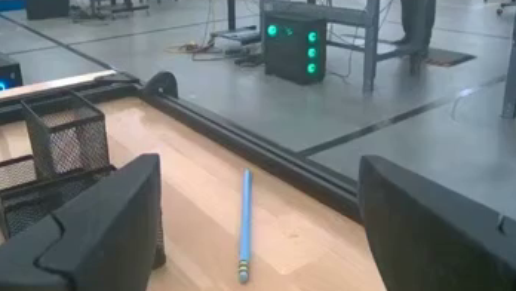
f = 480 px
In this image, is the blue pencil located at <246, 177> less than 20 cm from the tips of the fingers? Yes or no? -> no
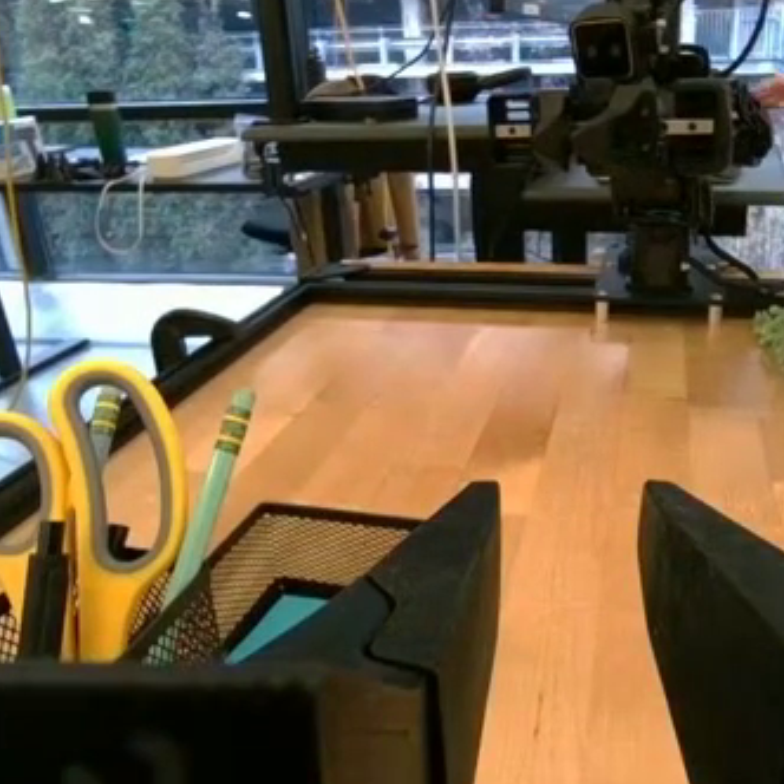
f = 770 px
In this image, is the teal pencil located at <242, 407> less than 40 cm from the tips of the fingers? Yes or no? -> yes
